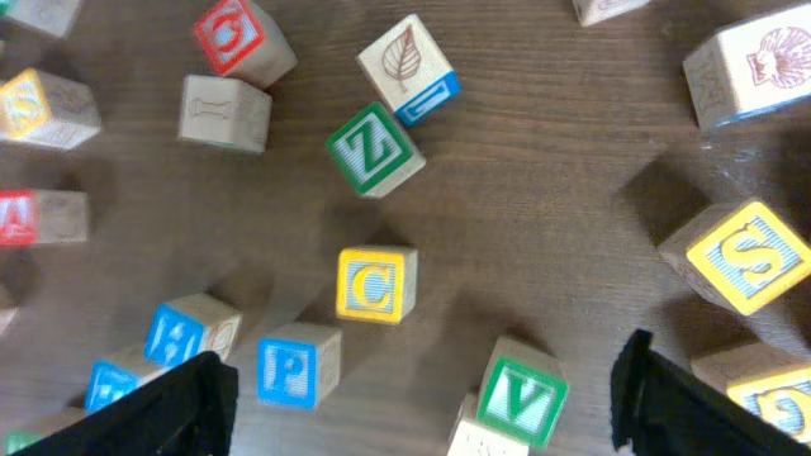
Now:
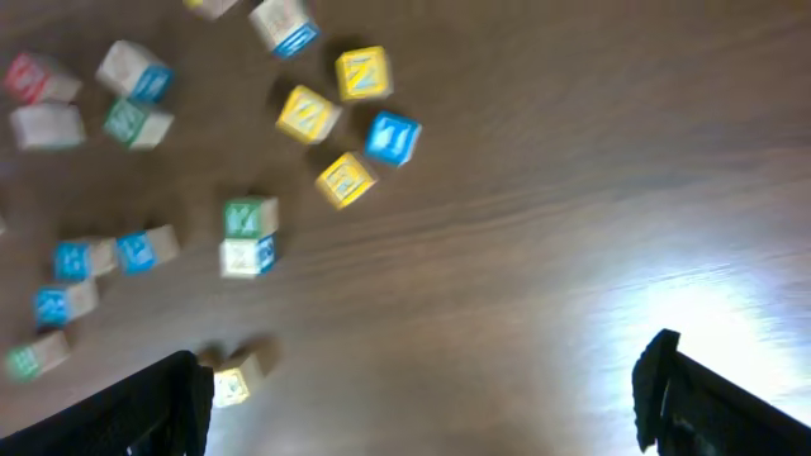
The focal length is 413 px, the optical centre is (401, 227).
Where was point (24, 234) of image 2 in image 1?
[112, 256]
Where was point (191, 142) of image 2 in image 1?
[442, 211]
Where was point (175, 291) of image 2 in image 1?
[309, 436]
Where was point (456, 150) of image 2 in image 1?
out of view
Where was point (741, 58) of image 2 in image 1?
out of view
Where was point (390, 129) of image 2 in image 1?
out of view
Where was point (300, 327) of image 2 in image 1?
out of view
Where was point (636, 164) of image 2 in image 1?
out of view
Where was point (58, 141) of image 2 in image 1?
[229, 143]
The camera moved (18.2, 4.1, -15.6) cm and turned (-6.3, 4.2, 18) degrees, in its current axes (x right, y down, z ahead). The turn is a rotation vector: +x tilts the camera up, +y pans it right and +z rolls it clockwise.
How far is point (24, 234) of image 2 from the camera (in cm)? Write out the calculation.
Same point in image 1: (112, 256)
Lens distortion: small
Corrected for the turn = (112, 256) rotated by (6.3, -4.2, -18) degrees = (87, 308)
Disparity in y = 308 - 234 = 74 px
Pixels from centre = 308 - 227 = 81 px
Depth = (focal length × move down - pixels from centre × move ahead) / disparity = (413 × 4.1 - 81 × (-15.6)) / 74 = (1693.3 - (-1263.6)) / 74 = 2956.9 / 74 = 40.0 cm
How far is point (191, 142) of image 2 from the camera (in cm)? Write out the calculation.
Same point in image 1: (442, 211)
Lens distortion: small
Corrected for the turn = (442, 211) rotated by (6.3, -4.2, -18) degrees = (398, 159)
Disparity in x = 398 - 191 = 207 px
Pixels from centre = 398 - 401 = -3 px
Depth = (focal length × move right - pixels from centre × move ahead) / disparity = (413 × 18.2 - (-3) × (-15.6)) / 207 = (7516.6 - 46.8) / 207 = 7469.8 / 207 = 36.1 cm
